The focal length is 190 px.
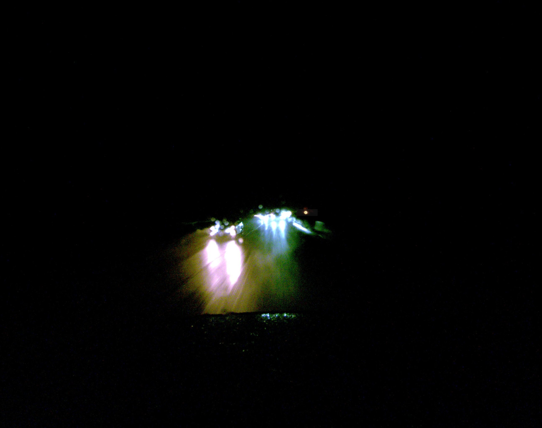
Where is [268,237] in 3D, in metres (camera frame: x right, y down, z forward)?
(-0.24, 1.52, 13.35)

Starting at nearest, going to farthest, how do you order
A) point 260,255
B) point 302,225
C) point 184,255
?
1. point 260,255
2. point 184,255
3. point 302,225

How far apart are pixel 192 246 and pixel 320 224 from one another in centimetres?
807

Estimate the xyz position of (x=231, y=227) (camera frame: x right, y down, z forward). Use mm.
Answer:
(-2702, 762, 12555)

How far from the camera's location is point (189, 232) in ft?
61.3

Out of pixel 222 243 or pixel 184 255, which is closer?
pixel 184 255

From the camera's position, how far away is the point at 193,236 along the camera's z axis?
15270mm

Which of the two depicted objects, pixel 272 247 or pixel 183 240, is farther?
pixel 183 240

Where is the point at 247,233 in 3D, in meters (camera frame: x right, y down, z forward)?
(-2.13, 1.49, 16.57)

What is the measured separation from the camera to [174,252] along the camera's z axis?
8.97 metres

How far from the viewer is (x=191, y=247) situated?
1007cm

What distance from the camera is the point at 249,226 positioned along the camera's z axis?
24.9 m

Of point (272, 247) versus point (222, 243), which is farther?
point (222, 243)

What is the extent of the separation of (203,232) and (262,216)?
105 ft

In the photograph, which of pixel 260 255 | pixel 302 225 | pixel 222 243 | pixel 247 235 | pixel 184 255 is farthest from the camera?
pixel 302 225

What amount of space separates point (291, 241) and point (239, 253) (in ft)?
13.0

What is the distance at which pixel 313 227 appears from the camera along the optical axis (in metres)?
15.2

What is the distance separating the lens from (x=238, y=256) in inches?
303

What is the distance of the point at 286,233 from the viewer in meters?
15.7

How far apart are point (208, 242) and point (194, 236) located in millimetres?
4226

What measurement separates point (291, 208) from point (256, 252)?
15.1ft

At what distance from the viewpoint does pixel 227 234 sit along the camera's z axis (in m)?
12.3

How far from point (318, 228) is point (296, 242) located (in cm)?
320
